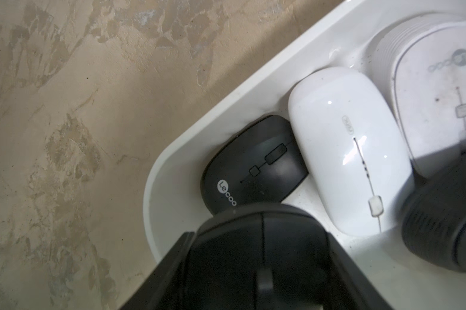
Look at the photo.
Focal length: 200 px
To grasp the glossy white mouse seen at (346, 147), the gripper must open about 57 millimeters.
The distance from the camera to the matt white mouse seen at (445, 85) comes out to 109 millimeters.
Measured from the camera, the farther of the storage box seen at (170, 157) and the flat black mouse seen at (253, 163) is the flat black mouse.
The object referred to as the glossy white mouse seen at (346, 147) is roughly 101 millimeters long.
